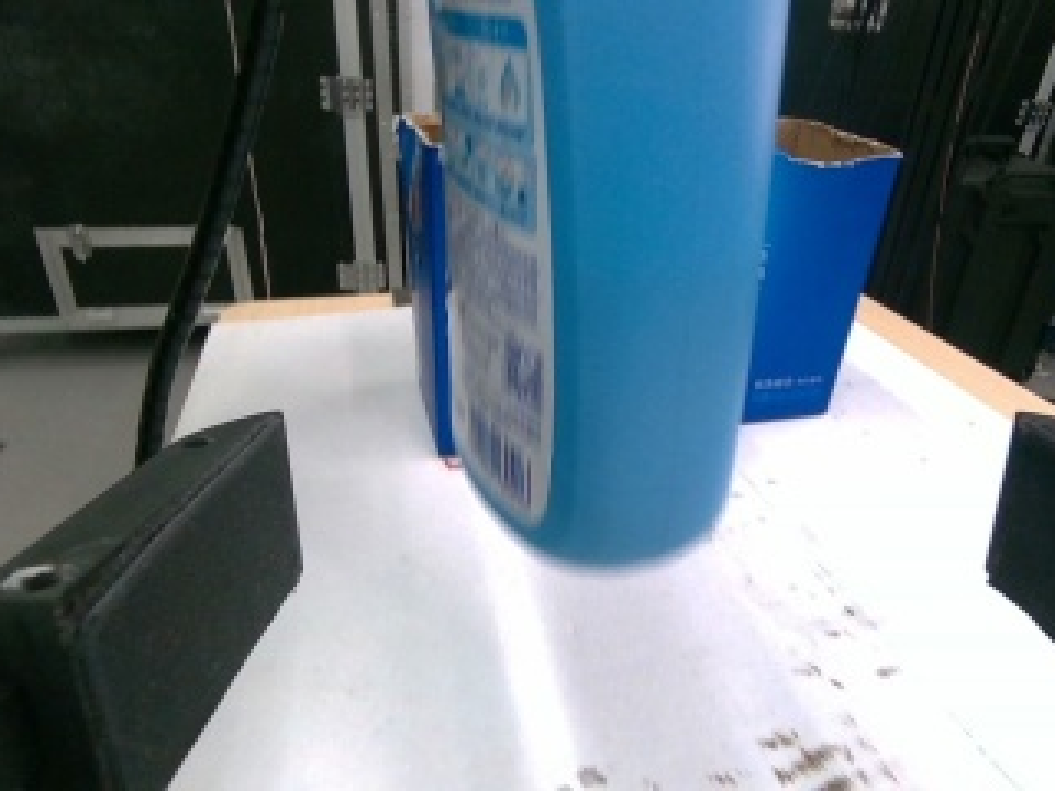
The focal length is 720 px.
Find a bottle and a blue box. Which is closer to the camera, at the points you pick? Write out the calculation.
Bottle: at (614, 93), depth ≈ 9.8 cm
Blue box: at (835, 169), depth ≈ 36.5 cm
Compare the depths: 9.8 < 36.5
Answer: bottle
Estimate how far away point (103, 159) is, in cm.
158.4
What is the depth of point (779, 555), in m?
0.331
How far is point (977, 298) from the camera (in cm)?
173.7
